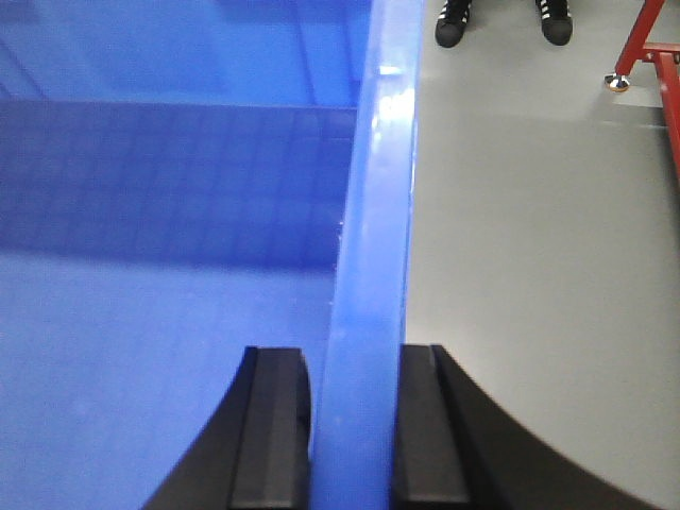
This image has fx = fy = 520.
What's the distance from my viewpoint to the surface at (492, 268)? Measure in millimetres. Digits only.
1281

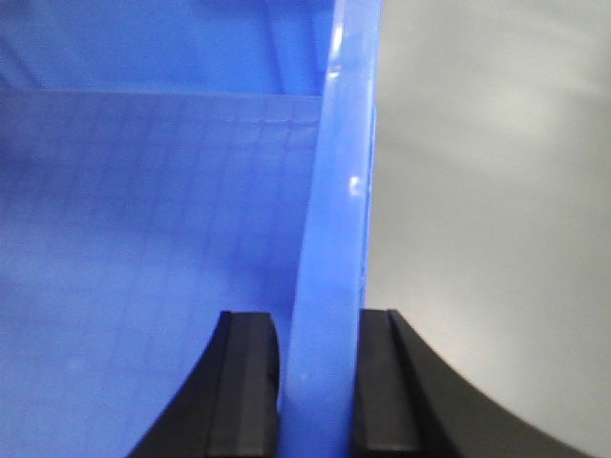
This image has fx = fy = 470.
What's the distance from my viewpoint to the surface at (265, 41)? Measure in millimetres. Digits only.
290

